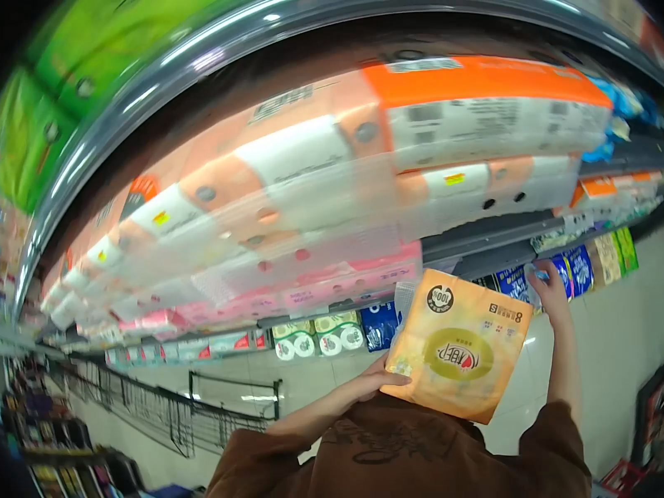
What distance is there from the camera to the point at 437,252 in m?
0.638

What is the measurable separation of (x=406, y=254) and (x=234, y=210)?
31.8 cm

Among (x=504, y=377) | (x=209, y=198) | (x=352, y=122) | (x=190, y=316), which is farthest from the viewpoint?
(x=190, y=316)

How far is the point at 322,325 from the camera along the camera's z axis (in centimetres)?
116.7

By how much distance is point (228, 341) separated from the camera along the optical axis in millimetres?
1373

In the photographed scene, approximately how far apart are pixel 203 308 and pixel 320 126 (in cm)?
49.7

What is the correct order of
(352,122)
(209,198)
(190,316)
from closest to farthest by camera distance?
(352,122)
(209,198)
(190,316)

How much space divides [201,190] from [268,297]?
340 mm

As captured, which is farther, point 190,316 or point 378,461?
point 190,316

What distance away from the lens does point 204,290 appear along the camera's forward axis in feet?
1.054

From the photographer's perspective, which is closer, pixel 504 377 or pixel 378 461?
pixel 378 461

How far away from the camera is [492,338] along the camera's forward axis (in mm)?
398

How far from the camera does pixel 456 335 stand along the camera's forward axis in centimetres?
42.0

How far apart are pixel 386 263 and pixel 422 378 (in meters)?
0.235

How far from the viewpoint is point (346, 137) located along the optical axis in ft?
0.565

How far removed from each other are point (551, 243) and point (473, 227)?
1.875ft

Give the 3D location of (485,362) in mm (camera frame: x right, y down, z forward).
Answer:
(295, 216, 392)

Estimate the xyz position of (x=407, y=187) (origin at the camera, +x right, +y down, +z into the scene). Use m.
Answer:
(0.074, -0.061, 0.238)

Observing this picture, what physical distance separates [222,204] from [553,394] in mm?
610

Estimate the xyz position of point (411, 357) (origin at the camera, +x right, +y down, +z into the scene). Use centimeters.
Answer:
(15.0, 20.4, 43.5)

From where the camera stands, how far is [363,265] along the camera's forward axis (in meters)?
0.453

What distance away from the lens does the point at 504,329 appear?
15.51 inches
